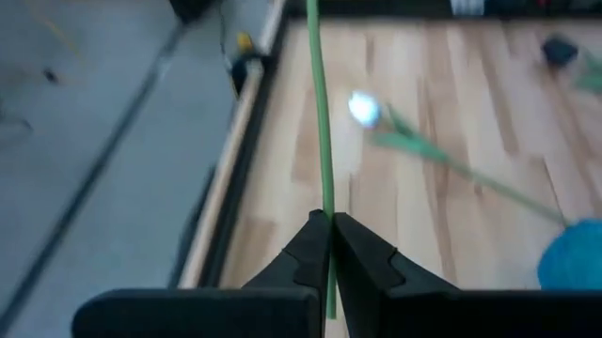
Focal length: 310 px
<question>How far is the point at (143, 139) from me, looking through this camera in centimeters? A rough figure will do. Return JSON.</question>
<answer>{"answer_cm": 156}</answer>
<question>Which has more distance from the camera: the point at (254, 214) or the point at (182, 182)? Return JSON.</question>
<answer>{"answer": "point at (182, 182)"}</answer>
<question>is the point at (112, 37) closer than 500 centimetres to the camera
Return JSON.</question>
<answer>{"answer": true}</answer>
<question>Camera-to-point at (277, 109) range in centimeters? A rough figure will do. Return JSON.</question>
<answer>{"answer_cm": 44}</answer>
<question>the depth at the point at (312, 157) in centimeters? A rough figure will do. Return JSON.</question>
<answer>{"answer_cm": 39}</answer>
<question>Let me check the distance from the point at (254, 214) to the point at (143, 139). (Unit: centimeters) A rough figure will do. Return JSON.</question>
<answer>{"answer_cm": 145}</answer>
<question>Estimate the distance from the camera to the point at (463, 196). (Unit: centimeters) A rough figure will do. Return JSON.</question>
<answer>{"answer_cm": 35}</answer>
<question>Taking depth into account, what's the distance between the point at (182, 182) and the point at (463, 196) in centimeters? A rough figure will do. Return JSON.</question>
<answer>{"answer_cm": 130}</answer>
